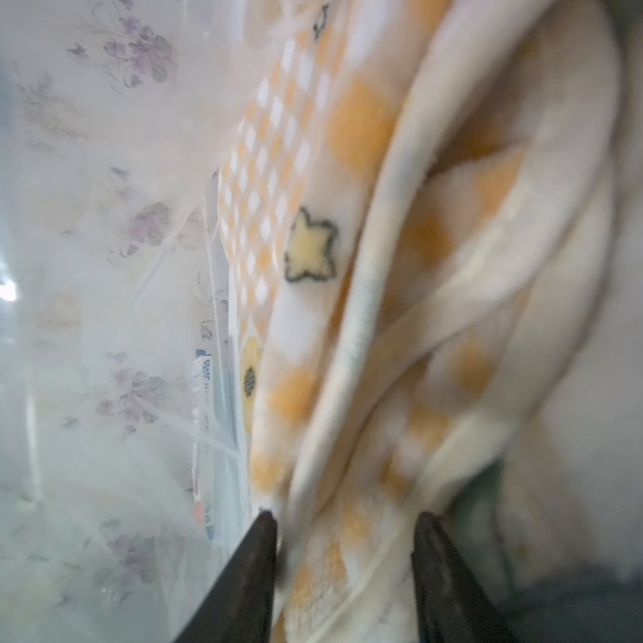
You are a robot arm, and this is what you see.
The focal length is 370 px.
Operator: how much do i slide the jaws over and up or down so they're lined up on the blanket located at (376, 282)
Robot: Right by 0.009 m, up by 0.057 m
Operator: How far must you still advance to be level with the blanket located at (376, 282)?
Robot: 0.019 m
